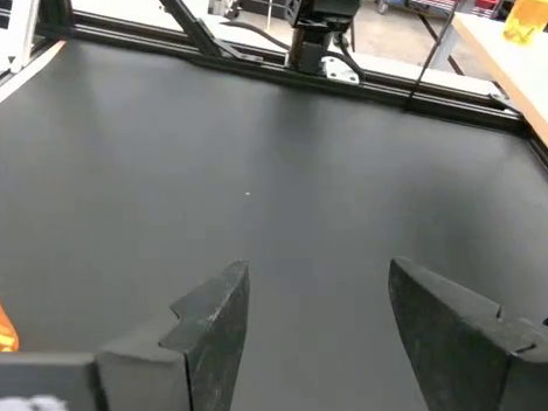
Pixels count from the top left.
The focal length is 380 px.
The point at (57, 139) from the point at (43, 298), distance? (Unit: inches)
I get 7.4 in.
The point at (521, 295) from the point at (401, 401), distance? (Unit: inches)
I get 7.0 in.
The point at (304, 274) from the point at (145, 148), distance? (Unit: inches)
I get 8.5 in.
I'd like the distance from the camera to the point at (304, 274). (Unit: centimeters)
It's 32.5 cm away.
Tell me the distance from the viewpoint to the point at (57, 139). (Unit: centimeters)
Maybe 39.0 cm.
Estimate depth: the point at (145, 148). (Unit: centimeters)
About 40.3 cm.
